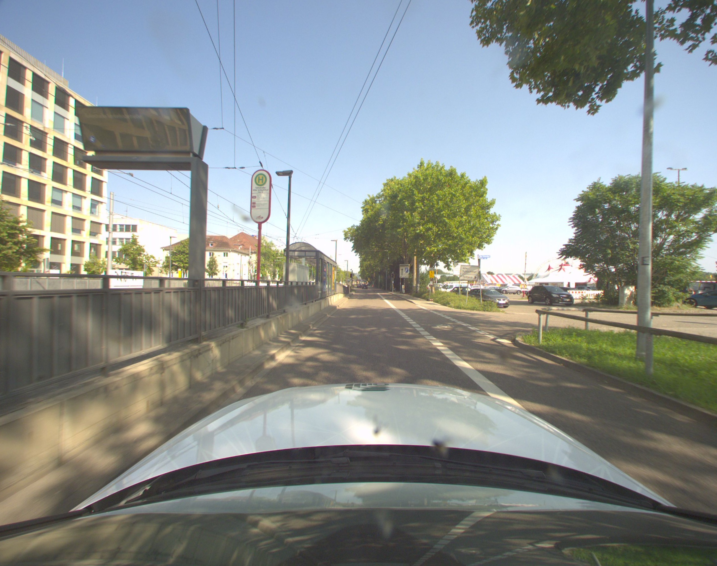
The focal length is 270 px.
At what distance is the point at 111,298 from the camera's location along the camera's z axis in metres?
13.8

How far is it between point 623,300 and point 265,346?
80.0 feet

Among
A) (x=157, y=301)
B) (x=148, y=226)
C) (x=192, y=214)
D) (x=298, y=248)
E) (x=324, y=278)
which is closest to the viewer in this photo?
(x=192, y=214)

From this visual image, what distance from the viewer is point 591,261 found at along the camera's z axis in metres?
20.9

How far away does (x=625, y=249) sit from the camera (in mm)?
18754

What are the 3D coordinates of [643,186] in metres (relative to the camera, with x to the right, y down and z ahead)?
(5.00, -1.67, 4.80)

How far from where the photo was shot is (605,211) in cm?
1930

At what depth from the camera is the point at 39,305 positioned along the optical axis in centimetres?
1083

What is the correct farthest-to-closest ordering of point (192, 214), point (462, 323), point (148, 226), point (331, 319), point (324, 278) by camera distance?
point (148, 226) → point (324, 278) → point (331, 319) → point (462, 323) → point (192, 214)

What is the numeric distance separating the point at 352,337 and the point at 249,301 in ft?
9.43

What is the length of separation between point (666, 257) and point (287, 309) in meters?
22.8

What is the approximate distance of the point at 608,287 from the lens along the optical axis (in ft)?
70.8

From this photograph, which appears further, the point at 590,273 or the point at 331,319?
the point at 590,273

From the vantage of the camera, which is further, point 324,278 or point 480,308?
point 480,308

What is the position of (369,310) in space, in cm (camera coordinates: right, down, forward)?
(30, 156, 1476)

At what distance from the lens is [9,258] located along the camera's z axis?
20886mm

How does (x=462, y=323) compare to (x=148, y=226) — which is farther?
(x=148, y=226)

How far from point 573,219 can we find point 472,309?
12.5 metres

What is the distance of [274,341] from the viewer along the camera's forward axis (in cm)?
607

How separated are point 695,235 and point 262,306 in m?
26.5

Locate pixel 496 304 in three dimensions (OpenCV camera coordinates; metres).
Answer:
(9.62, 1.68, 19.35)

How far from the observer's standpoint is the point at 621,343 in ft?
18.6

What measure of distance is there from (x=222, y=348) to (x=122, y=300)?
1477 cm
